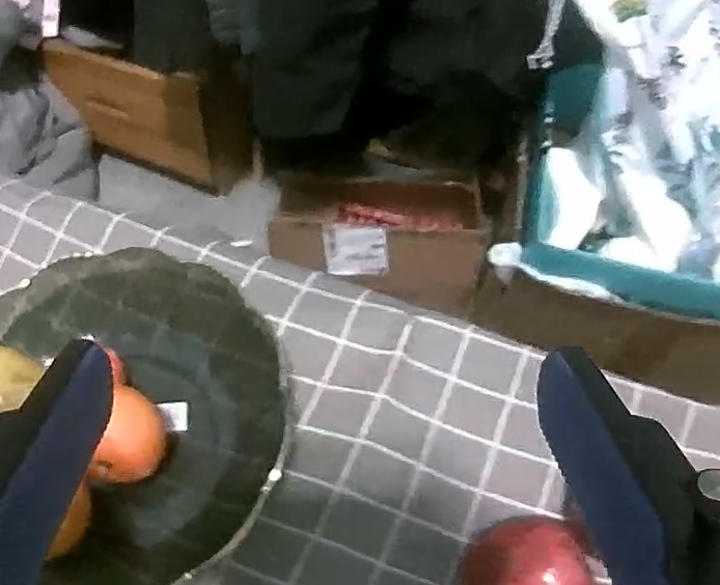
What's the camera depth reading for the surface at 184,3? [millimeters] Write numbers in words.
six hundred six millimetres
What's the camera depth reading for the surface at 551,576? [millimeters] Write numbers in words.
two hundred eighty-seven millimetres
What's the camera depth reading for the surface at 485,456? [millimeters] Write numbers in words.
three hundred eighty-six millimetres
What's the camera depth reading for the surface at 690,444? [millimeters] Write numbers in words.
three hundred seventy-five millimetres
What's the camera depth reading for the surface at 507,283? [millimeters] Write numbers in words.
five hundred seventy-seven millimetres
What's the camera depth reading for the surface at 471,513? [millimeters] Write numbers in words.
three hundred sixty-six millimetres
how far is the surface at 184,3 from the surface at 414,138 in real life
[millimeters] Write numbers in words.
four hundred twenty-three millimetres
